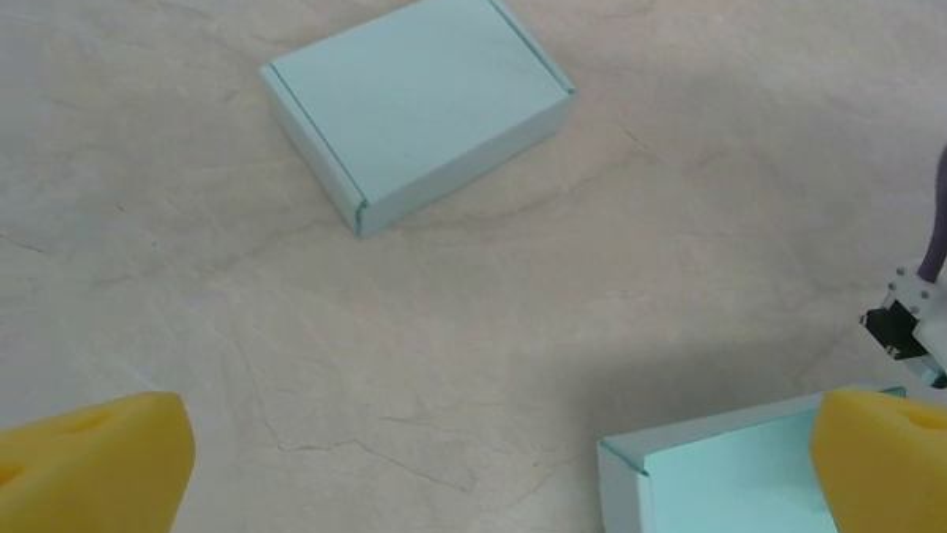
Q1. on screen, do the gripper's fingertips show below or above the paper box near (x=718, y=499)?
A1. In the picture, the gripper's fingertips are above the paper box near (x=718, y=499).

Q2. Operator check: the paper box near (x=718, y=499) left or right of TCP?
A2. Confirmed: right.

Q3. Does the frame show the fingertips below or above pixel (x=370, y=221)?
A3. In the frame, the fingertips are below pixel (x=370, y=221).

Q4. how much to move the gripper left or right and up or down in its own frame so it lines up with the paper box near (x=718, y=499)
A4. Go 10.0 cm to the right and 17.3 cm down.

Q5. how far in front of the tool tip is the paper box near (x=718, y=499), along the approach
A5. The paper box near (x=718, y=499) is 11.9 cm ahead.

